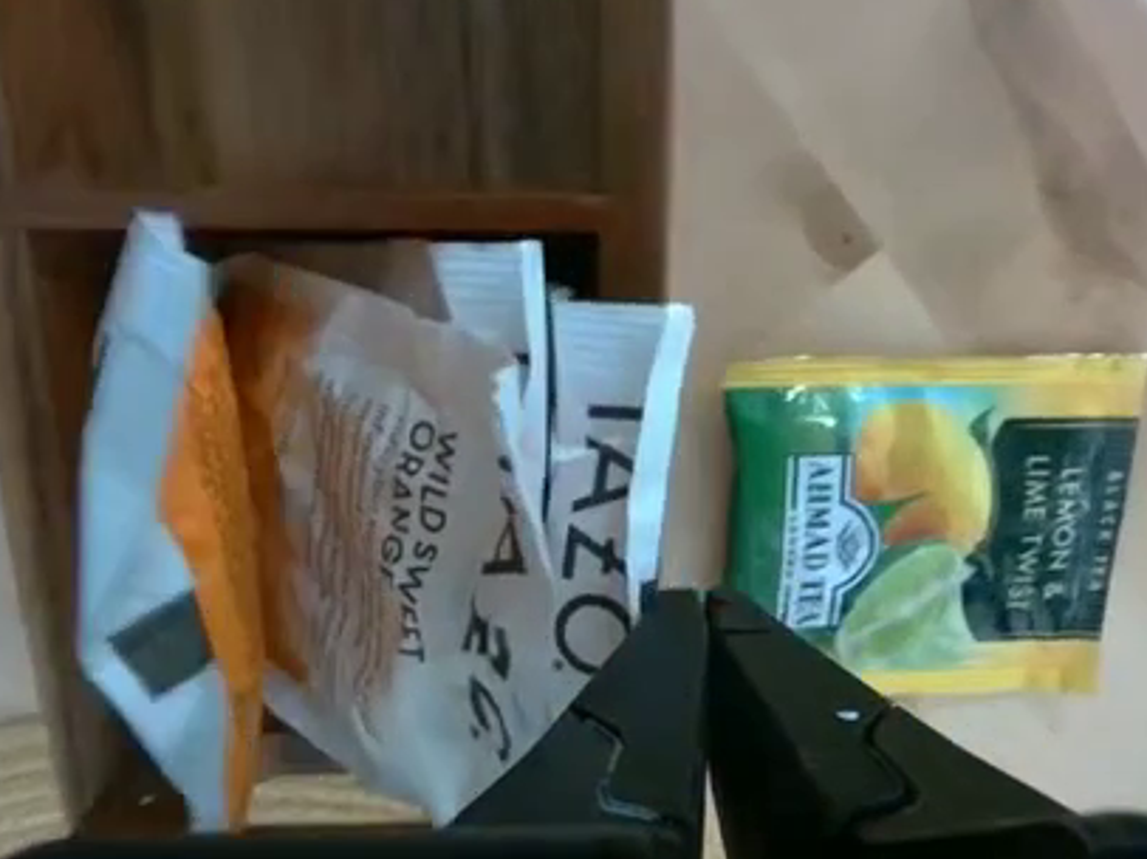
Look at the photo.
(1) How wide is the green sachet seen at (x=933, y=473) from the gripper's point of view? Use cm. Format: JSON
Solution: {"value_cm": 7.4}
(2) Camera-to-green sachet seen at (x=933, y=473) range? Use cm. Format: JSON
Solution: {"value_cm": 16.3}
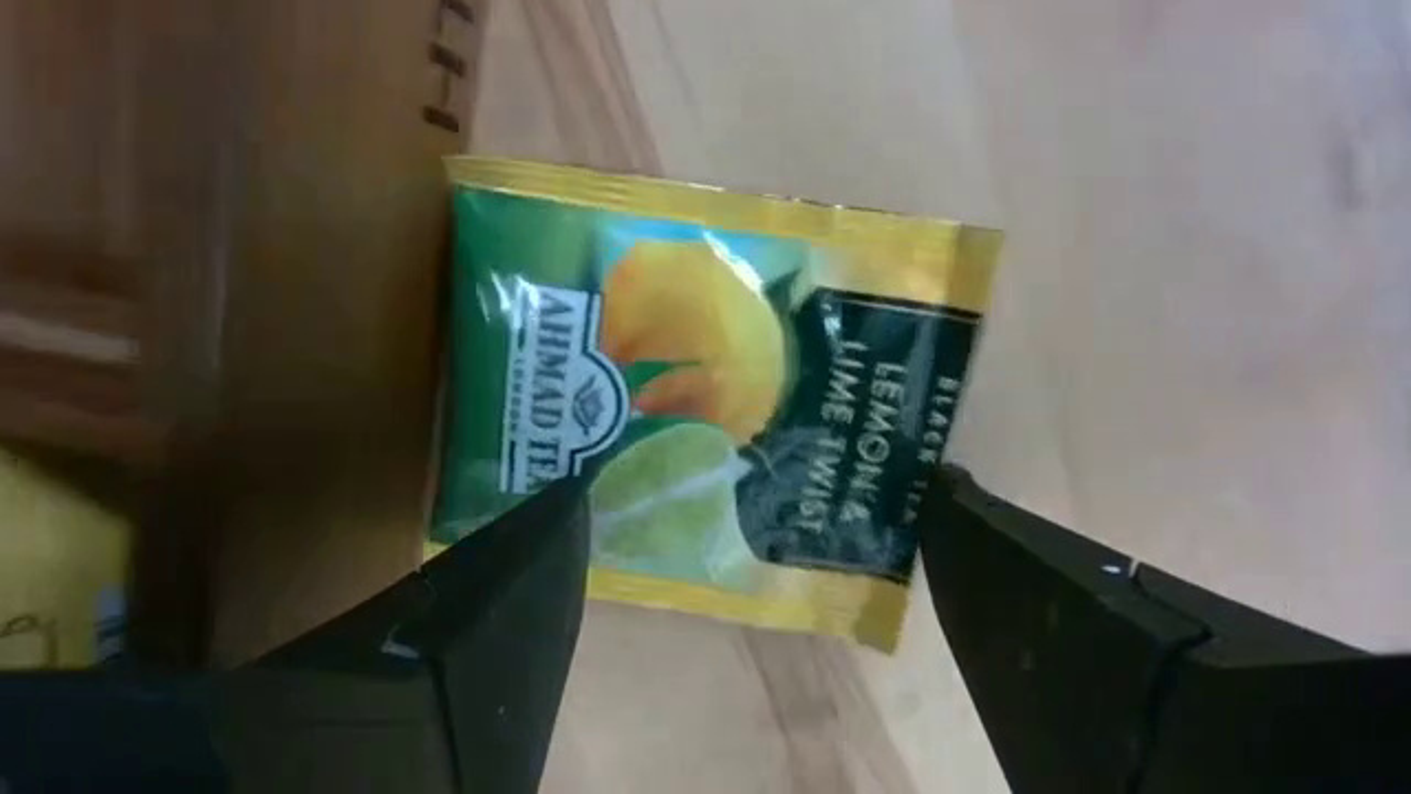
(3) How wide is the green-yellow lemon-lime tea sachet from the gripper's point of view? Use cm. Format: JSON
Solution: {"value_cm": 7.2}
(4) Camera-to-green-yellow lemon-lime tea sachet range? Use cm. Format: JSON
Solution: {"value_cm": 10.2}
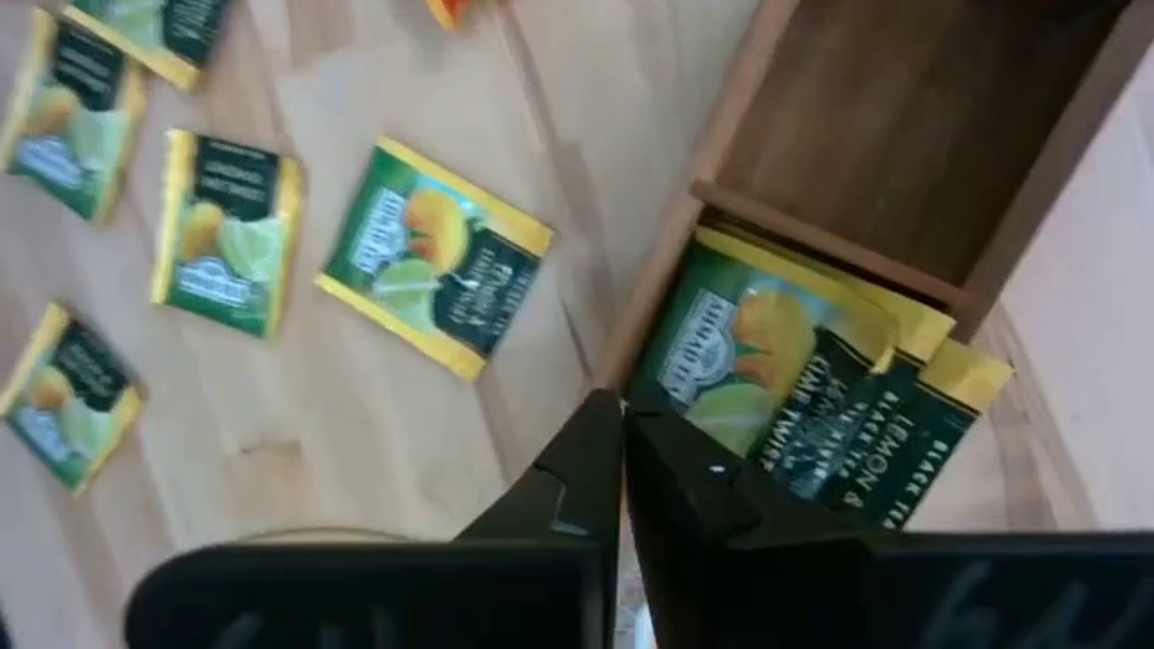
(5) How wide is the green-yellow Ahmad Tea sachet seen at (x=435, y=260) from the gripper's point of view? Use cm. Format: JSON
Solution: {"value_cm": 7.5}
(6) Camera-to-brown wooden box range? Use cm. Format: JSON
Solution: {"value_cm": 16.7}
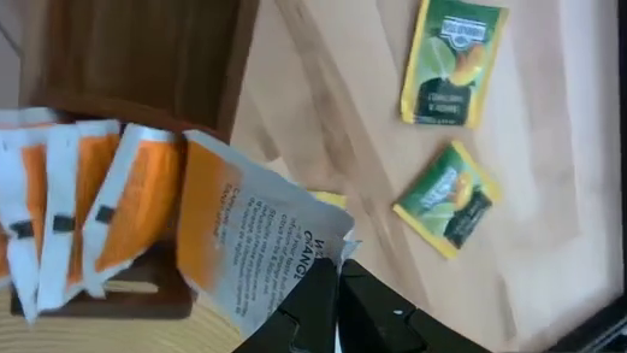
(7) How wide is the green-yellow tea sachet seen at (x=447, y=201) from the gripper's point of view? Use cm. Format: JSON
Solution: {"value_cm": 6.4}
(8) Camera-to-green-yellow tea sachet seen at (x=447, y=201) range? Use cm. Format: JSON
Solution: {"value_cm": 28.5}
